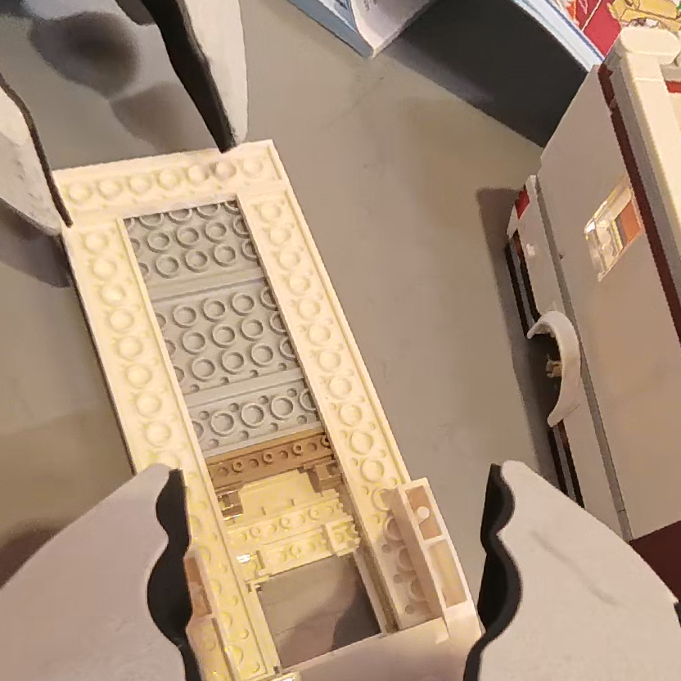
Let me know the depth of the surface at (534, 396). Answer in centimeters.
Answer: 20
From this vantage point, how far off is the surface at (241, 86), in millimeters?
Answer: 185
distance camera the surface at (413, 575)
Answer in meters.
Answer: 0.15
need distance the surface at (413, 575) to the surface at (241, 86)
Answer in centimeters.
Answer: 13
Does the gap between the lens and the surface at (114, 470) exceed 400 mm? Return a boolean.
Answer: false
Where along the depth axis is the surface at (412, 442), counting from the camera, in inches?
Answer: 7
